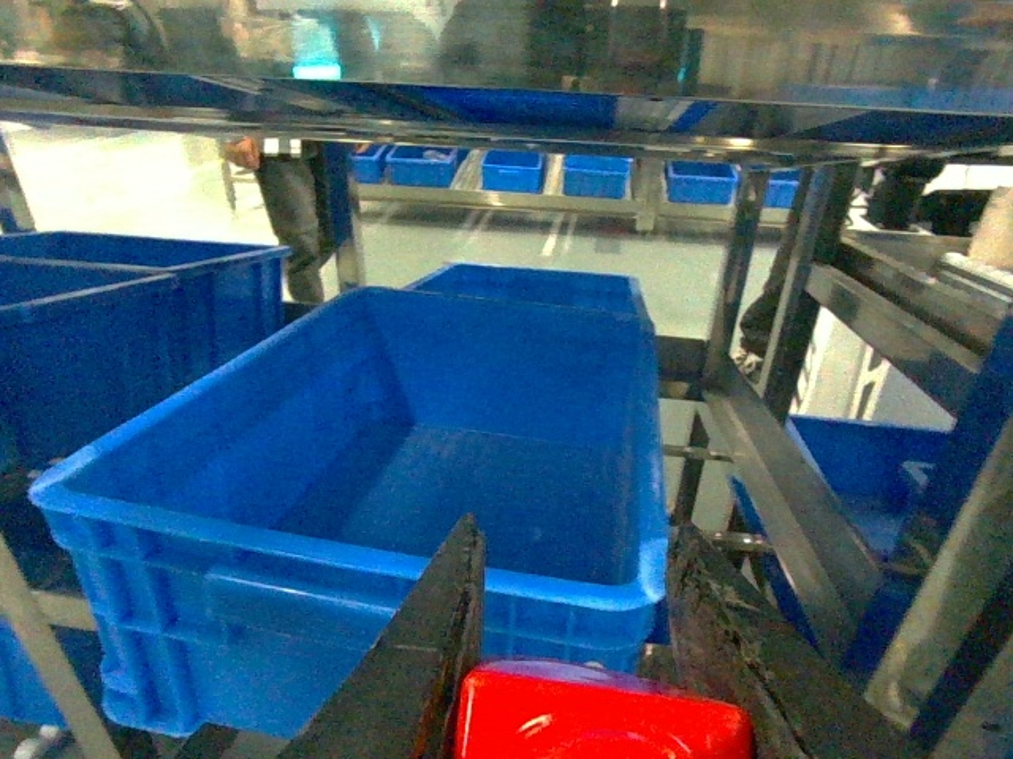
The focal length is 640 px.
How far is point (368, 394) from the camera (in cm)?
73.5
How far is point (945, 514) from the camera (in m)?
0.36
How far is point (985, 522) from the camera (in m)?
0.34
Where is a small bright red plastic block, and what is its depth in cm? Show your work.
Pixel: (526, 707)
Opposite edges: (461, 709), (739, 709)
Apparent size = 739 - 461 = 278 px
True size: about 3.2 cm
Depth = focal length * true size / apparent size = 640 * 3.2 / 278 = 7.4 cm
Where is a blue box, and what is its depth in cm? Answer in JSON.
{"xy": [356, 486], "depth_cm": 63.7}
